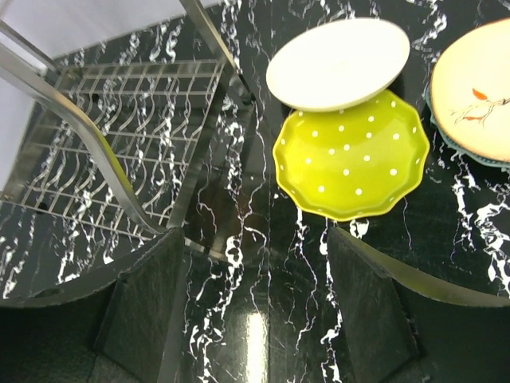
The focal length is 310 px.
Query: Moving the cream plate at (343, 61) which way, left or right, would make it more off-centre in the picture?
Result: Right
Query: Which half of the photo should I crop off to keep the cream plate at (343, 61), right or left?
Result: Left
